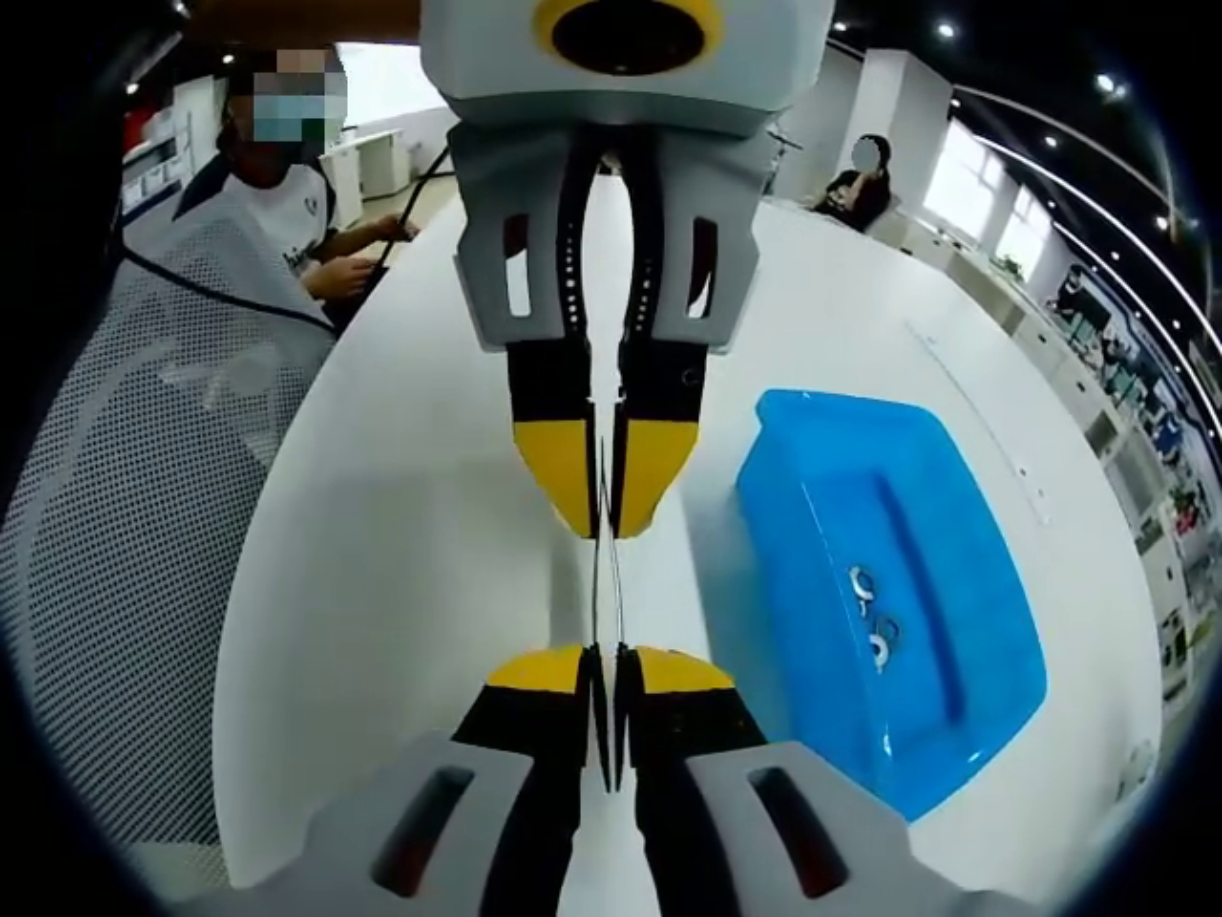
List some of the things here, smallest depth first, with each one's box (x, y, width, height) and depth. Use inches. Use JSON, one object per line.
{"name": "blue plastic bin", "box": [737, 392, 309, 429], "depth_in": 5.5}
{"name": "small metal ring", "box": [874, 615, 27, 29], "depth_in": 5.7}
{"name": "small metal ring", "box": [850, 565, 26, 37], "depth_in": 6.3}
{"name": "white cabinet", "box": [321, 147, 42, 80], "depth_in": 77.9}
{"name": "white cabinet", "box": [355, 132, 57, 67], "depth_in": 102.6}

